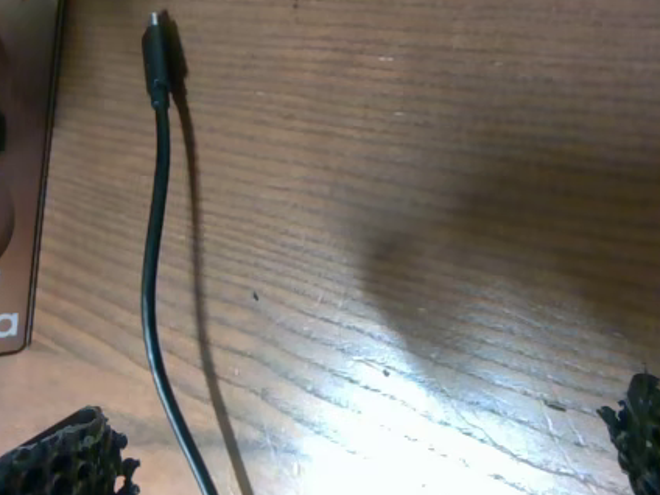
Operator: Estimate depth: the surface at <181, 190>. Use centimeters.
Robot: About 18.4 cm from the camera.
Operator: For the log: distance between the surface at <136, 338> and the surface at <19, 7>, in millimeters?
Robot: It's about 135 mm.
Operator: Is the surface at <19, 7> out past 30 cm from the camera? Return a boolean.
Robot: false
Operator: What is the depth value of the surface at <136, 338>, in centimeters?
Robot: About 19.4 cm from the camera.
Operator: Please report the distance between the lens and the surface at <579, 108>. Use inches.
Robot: It's 5.1 in away.
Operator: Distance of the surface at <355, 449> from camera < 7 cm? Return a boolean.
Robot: false
